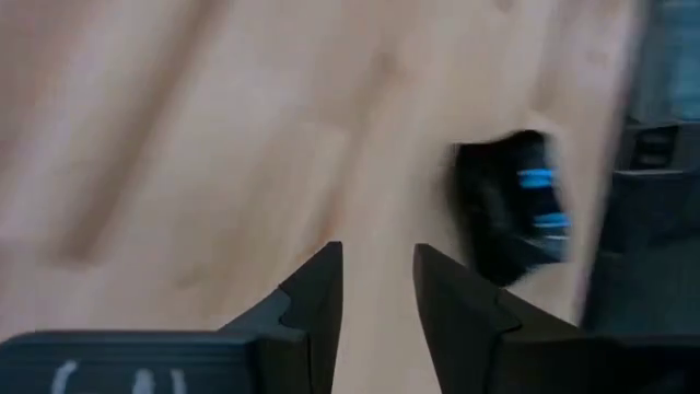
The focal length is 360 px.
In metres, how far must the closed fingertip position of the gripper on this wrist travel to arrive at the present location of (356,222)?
0.100

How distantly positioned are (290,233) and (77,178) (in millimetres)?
100

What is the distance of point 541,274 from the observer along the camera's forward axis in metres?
0.268

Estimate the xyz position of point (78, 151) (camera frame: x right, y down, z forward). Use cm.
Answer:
(-12.3, -2.2, 15.7)

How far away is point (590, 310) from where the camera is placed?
28.5 cm

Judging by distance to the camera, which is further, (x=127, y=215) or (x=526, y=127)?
(x=526, y=127)

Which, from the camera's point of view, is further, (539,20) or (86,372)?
(539,20)

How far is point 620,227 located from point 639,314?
7.0cm

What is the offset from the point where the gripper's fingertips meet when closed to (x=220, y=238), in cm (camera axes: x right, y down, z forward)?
(-7.7, 0.0, 7.0)

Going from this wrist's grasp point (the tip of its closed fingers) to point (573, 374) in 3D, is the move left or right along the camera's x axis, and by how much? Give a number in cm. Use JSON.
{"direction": "right", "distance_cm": 1.7}

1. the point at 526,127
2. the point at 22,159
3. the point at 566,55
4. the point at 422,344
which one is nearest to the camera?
the point at 22,159

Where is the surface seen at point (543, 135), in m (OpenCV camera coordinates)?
(0.119, -0.040, 0.219)

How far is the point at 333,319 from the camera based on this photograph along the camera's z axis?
82 millimetres

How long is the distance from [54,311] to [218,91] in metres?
0.124

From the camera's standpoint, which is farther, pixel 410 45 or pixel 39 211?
pixel 410 45

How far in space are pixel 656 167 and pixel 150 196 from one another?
0.348 meters

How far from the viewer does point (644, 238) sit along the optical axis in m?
0.279

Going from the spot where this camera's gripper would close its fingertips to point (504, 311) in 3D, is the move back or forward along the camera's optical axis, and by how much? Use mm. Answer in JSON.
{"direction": "back", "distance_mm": 44}

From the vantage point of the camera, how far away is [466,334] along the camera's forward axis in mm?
71

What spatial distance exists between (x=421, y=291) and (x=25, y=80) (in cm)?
18.5

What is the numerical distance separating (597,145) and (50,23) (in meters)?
0.374

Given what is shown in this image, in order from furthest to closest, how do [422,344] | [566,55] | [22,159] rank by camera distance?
[566,55]
[422,344]
[22,159]

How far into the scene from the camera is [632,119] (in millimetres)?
302

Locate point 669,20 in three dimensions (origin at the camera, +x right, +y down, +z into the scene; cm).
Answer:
(30.6, -17.3, 33.9)

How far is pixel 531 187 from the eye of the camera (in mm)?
217

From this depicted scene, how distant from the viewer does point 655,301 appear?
0.905 feet

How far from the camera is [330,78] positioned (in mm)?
206
